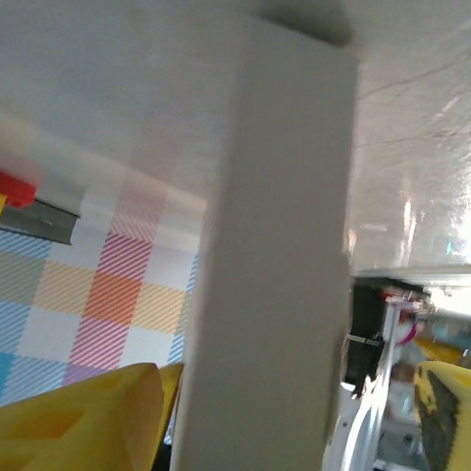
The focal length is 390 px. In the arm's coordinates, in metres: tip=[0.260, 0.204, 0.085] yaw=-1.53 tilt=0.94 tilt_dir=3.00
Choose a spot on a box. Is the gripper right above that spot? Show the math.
Box: at (276, 294)
Spot straight below the gripper: (353, 94)
Offset right in the image ~ -0.007 m
Offset up in the image ~ 0.018 m (measured parallel to the ground, though from here the point appears below the landing spot)
Image right, in the arm's axes = (cos(yaw), sin(yaw)) = (cos(-1.53), sin(-1.53)) = (0.041, -0.999)
Image up, in the arm's axes = (-sin(yaw), cos(yaw)) = (0.999, 0.041)
Move = offset right * image right + offset up * image up = -0.007 * (0.041, -0.999) + 0.018 * (0.999, 0.041) = (0.018, 0.008) m
Target = tip + move = (0.260, 0.204) + (0.018, 0.008) = (0.278, 0.212) m
Length of the move = sqrt(0.018**2 + 0.008**2) = 0.01970 m
Lined up (within 0.02 m)? 0.01970 < 0.02, so yes
